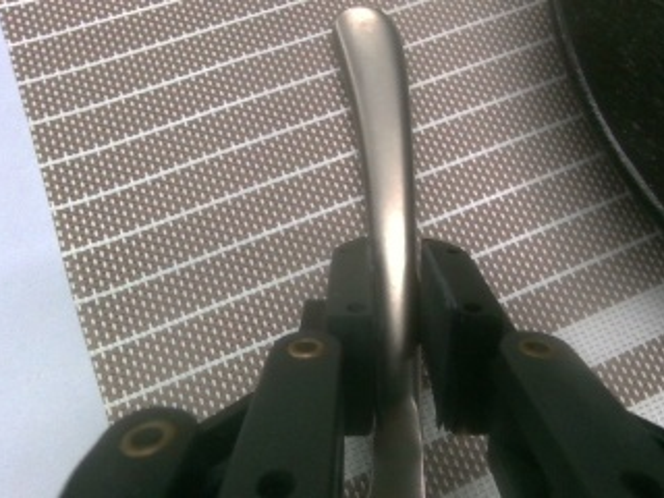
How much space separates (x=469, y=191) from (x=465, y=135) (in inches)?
0.64

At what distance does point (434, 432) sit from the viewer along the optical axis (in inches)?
3.43

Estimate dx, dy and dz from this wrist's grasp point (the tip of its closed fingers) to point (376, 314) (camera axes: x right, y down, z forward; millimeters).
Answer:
(-6, 7, -18)

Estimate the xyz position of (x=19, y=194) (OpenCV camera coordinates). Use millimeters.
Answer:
(-79, -14, 116)

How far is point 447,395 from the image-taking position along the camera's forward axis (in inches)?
2.99

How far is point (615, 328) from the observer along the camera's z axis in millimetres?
108

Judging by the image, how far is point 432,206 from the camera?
10.9cm

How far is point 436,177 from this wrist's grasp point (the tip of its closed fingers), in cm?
2.9

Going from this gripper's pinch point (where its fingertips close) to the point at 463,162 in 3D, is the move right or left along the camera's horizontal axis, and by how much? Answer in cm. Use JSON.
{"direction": "right", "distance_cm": 2.0}

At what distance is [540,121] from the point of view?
12.2cm

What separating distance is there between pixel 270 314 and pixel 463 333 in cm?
5.2

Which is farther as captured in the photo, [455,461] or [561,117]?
[561,117]

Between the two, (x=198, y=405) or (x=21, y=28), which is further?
(x=21, y=28)

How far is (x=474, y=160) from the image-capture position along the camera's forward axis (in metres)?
0.120

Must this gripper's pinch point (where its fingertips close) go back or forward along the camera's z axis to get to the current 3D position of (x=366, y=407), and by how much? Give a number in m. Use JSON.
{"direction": "back", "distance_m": 0.033}

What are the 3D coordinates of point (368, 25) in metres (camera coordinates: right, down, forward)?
(0.009, -0.052, 0.104)

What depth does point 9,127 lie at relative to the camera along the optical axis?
0.121 meters

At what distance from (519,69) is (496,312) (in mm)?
87

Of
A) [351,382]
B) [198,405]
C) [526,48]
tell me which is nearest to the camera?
[351,382]

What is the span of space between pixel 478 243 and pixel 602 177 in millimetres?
41

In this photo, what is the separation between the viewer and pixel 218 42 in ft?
0.419

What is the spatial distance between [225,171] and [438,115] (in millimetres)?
60

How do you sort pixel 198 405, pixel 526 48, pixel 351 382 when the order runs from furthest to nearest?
pixel 526 48, pixel 198 405, pixel 351 382

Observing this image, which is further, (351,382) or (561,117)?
(561,117)

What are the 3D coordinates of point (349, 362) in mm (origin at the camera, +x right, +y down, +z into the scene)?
(3, 19, 76)

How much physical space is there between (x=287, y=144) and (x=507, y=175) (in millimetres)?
60

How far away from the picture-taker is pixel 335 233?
11.2cm
